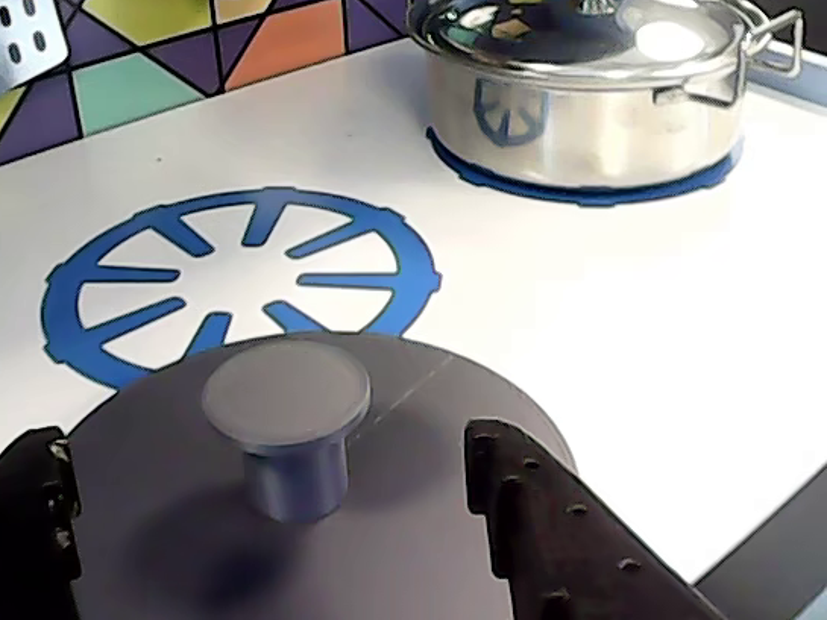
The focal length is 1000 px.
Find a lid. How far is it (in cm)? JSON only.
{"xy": [581, 28], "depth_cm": 27.8}
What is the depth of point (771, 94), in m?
0.330
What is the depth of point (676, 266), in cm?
23.8
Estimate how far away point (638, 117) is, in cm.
25.7
